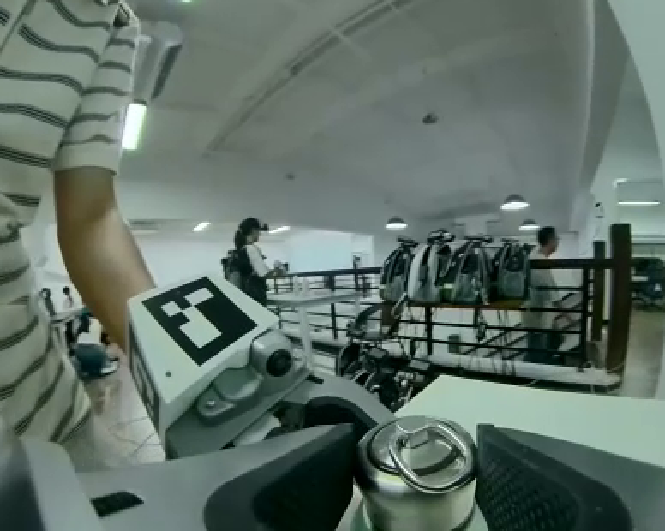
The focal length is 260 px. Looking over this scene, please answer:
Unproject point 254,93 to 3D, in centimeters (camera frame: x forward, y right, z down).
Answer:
(338.7, -116.0, -232.6)

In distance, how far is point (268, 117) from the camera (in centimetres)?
420.3

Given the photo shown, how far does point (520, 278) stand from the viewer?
1454 mm

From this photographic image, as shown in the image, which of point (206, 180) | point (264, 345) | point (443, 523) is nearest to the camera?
point (443, 523)

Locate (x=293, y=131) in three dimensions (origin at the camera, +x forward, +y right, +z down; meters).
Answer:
(4.628, -0.769, -2.397)

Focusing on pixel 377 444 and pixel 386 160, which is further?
pixel 386 160

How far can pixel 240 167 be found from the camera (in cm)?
538.5

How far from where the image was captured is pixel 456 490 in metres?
0.064

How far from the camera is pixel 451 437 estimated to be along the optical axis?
3.02 inches

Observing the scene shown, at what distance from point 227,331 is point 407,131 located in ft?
16.709

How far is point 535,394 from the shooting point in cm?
29.0

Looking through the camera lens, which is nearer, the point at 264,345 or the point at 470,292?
the point at 264,345

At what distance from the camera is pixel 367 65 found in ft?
9.826

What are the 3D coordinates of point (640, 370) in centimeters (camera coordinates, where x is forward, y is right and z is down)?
(116.0, 276.4, 91.2)

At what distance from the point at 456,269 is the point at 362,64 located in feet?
10.000

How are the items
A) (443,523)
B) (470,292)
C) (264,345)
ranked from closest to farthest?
1. (443,523)
2. (264,345)
3. (470,292)

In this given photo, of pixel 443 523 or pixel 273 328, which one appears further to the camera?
pixel 273 328

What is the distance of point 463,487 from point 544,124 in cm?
534.1

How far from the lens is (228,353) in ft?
0.483

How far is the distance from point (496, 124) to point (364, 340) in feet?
14.122

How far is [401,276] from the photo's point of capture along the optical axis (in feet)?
5.874

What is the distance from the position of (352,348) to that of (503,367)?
1250mm

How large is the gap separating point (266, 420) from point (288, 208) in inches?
238.27
